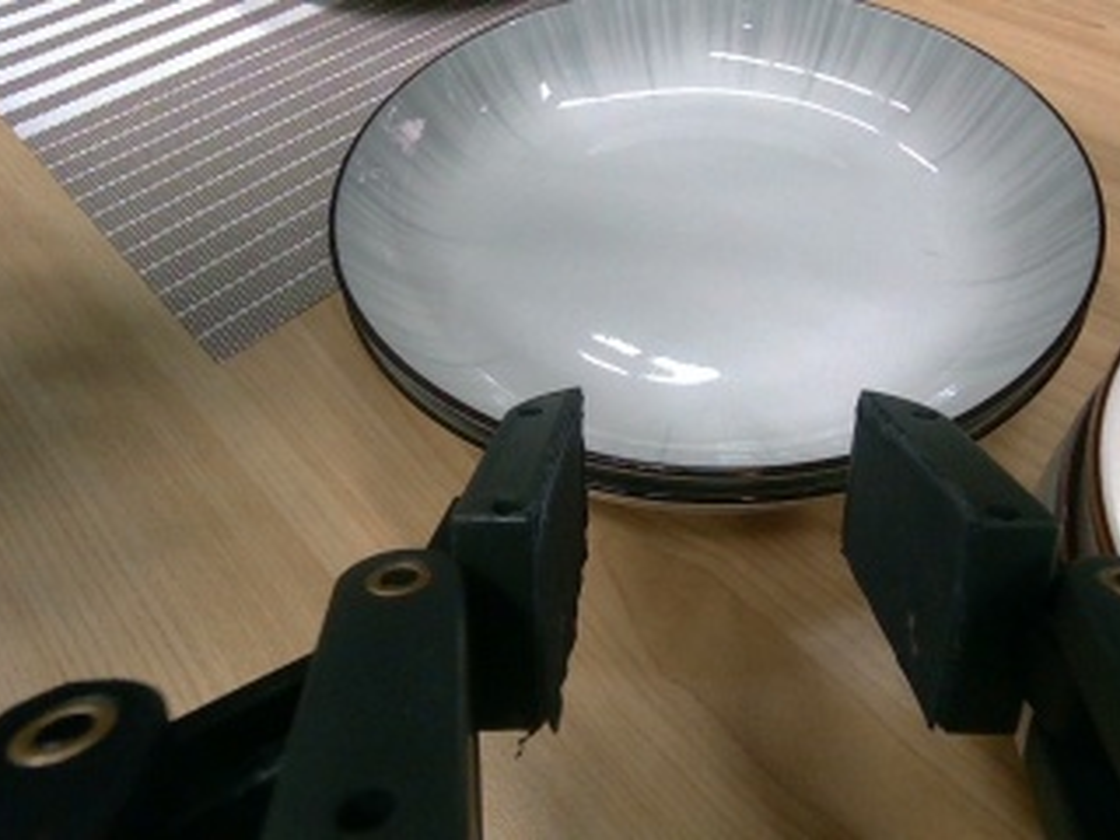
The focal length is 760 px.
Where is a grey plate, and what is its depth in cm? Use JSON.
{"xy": [715, 211], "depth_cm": 21.6}
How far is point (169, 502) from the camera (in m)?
0.178
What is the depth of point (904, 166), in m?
0.215
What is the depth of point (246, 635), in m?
0.158
